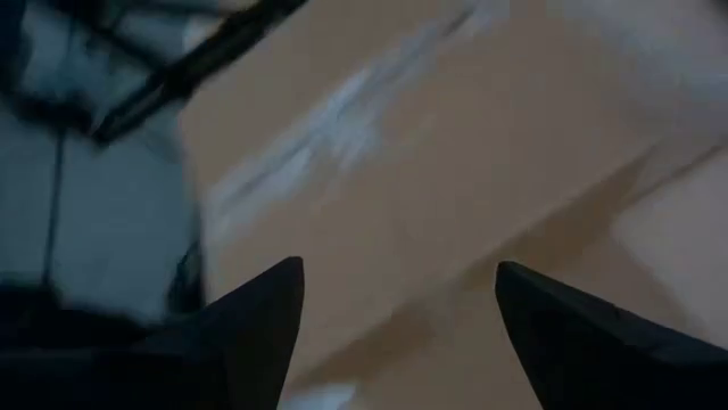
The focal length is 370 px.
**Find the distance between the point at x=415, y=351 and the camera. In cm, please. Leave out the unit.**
41.0

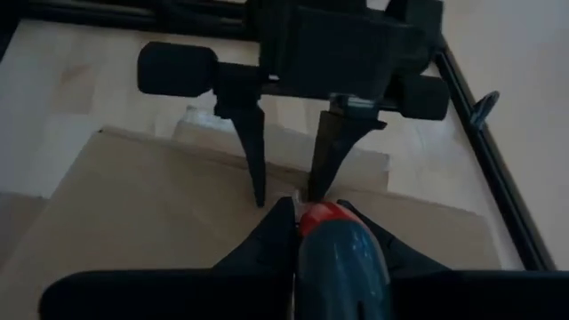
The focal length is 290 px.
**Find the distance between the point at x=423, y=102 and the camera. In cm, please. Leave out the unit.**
19.7

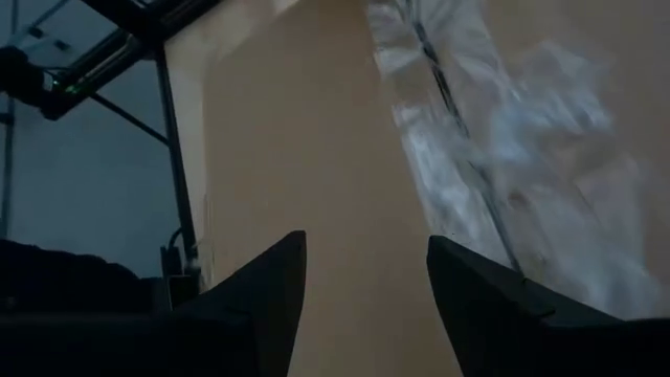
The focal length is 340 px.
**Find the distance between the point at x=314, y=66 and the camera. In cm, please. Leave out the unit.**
43.8

